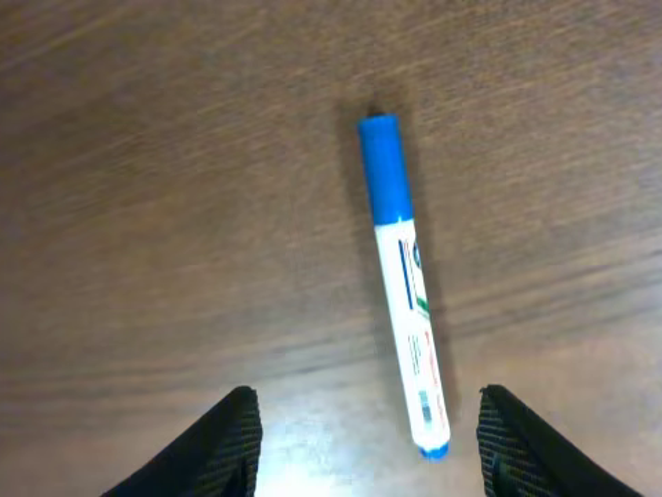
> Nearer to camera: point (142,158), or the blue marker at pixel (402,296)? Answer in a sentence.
It looks like the blue marker at pixel (402,296) is nearer.
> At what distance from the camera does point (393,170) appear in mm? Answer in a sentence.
Its depth is about 159 mm.
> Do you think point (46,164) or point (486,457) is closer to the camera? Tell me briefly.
Looks like point (486,457).
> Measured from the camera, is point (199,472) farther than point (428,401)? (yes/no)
no
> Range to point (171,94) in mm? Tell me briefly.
Approximately 188 mm.
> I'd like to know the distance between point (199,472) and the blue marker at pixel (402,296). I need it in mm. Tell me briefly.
~112 mm
